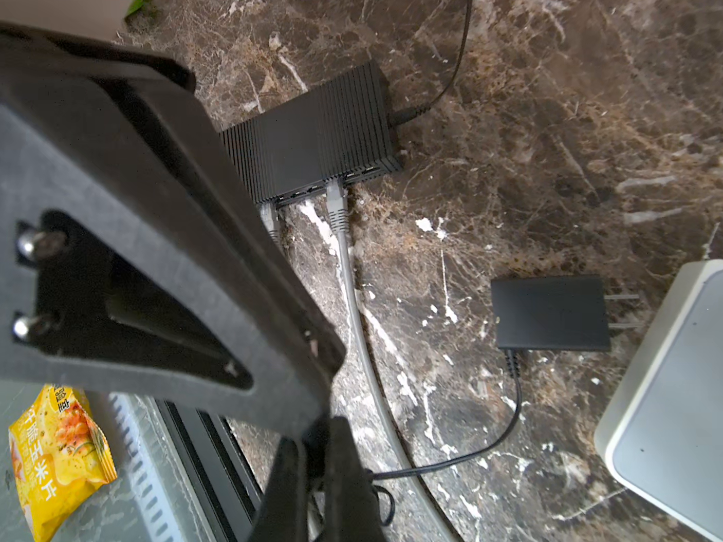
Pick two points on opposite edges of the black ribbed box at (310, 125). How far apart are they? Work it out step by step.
Physical size ≈ 6.7 cm
Edges: (297, 96), (335, 177)
Apparent size = √((335 - 297)² + (177 - 96)²) = 89 px
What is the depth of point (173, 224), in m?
0.065
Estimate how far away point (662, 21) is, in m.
0.184
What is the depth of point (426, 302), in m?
0.224
